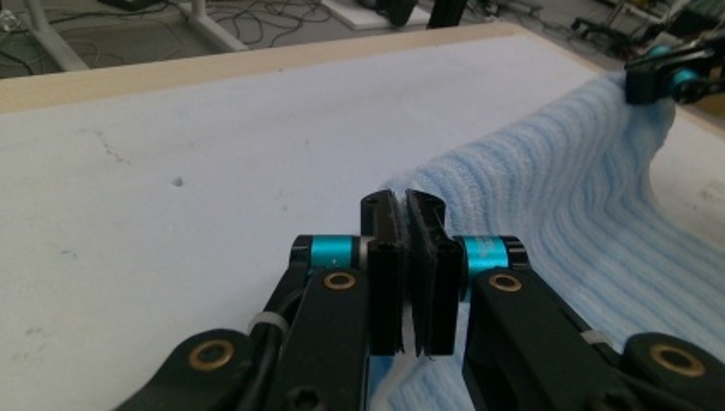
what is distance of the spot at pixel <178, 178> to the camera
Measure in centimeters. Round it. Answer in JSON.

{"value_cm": 20}

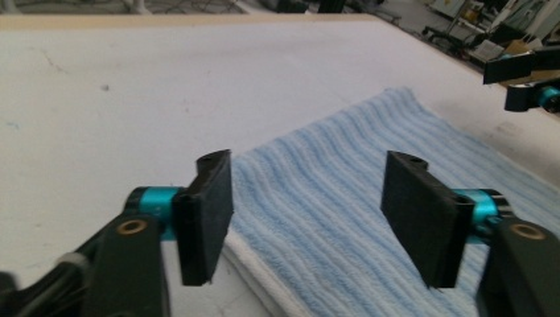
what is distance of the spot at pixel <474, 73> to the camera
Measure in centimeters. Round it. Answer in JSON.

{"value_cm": 48}

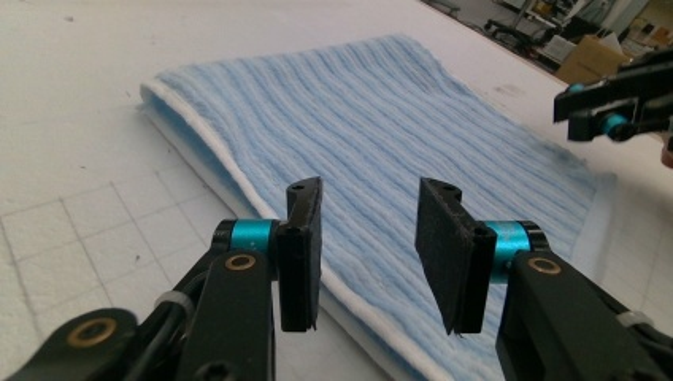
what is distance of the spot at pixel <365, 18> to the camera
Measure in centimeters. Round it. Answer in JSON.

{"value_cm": 44}

